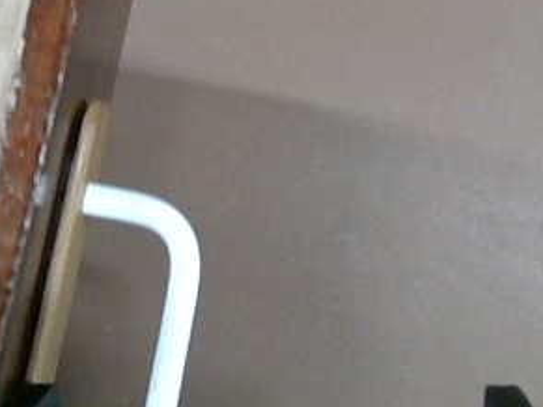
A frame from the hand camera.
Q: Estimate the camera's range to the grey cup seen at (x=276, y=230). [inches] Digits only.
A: Not in frame.
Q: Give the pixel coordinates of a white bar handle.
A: (x=161, y=402)
